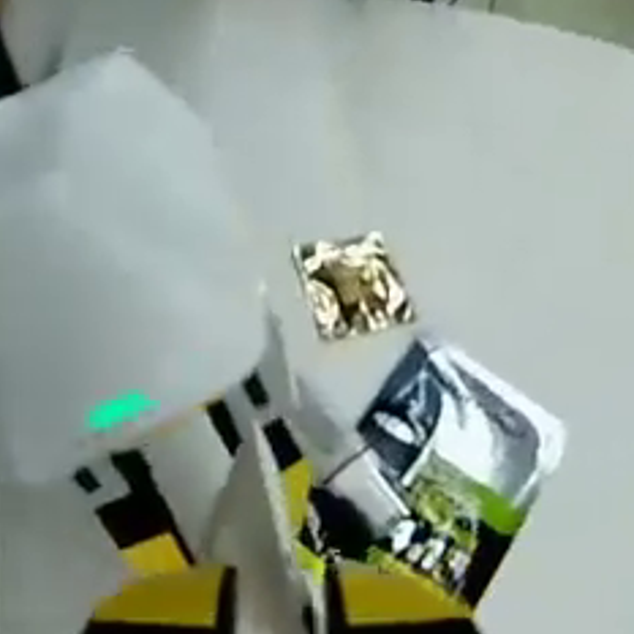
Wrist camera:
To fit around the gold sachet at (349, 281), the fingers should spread 6.1 centimeters.
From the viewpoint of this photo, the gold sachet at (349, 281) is 35.0 centimeters away.
